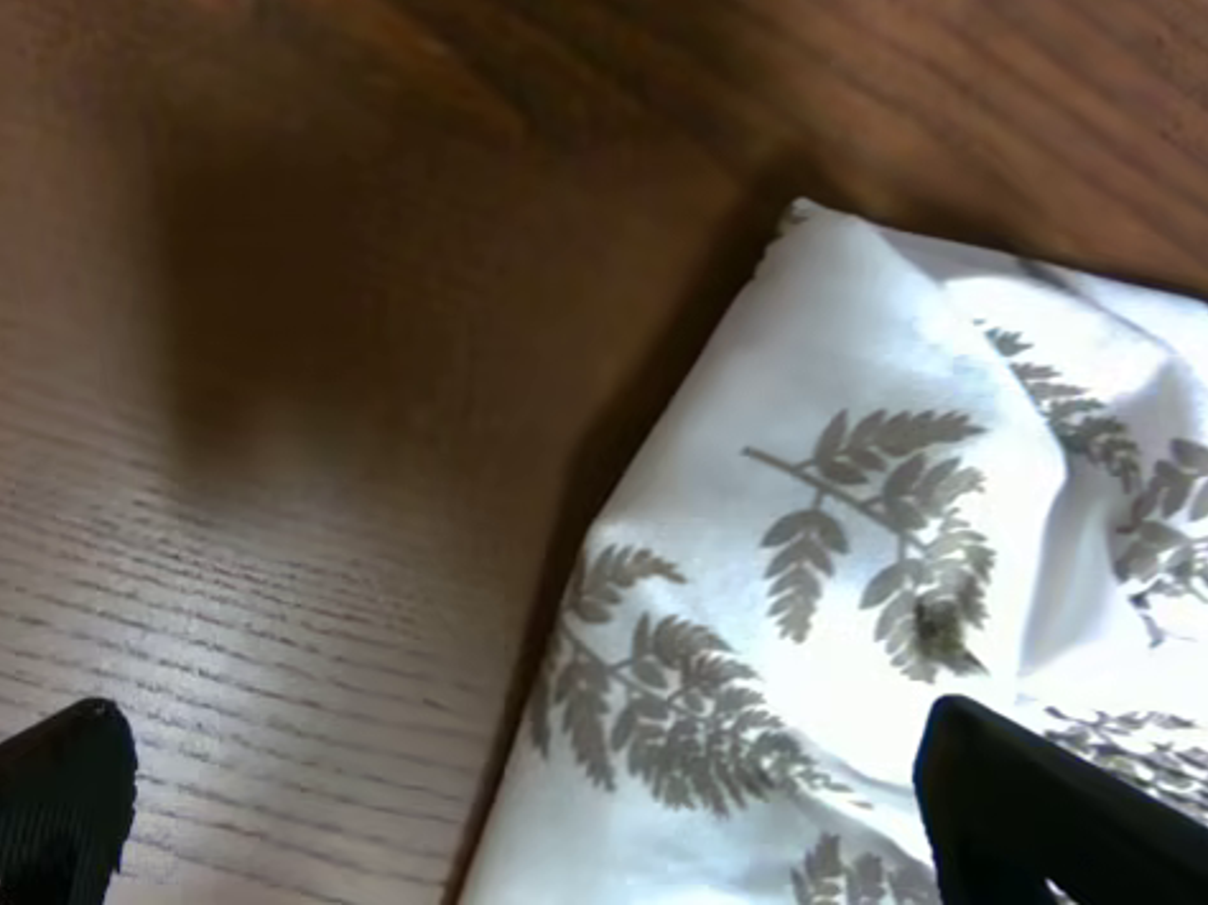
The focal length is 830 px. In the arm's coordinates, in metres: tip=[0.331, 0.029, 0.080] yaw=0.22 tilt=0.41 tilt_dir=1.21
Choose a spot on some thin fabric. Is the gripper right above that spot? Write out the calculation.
Thin fabric: at (967, 495)
Where the gripper would land: (409, 552)
Offset right in the image ≈ 0.093 m
Offset up in the image ≈ 0.020 m
Image right, in the arm's axes = (cos(yaw), sin(yaw)) = (cos(0.22), sin(0.22)) = (0.976, 0.218)
Image up, in the arm's axes = (-sin(yaw), cos(yaw)) = (-0.218, 0.976)
Move = offset right · image right + offset up · image up = 0.093 · (0.976, 0.218) + 0.020 · (-0.218, 0.976) = (0.086, 0.040) m
Goal = tip + move = (0.331, 0.029) + (0.086, 0.040) = (0.417, 0.069) m
Length of the move = √(0.086² + 0.040²) = 0.095 m
Lined up (within 0.02 m)? 0.095 ≥ 0.02, so no
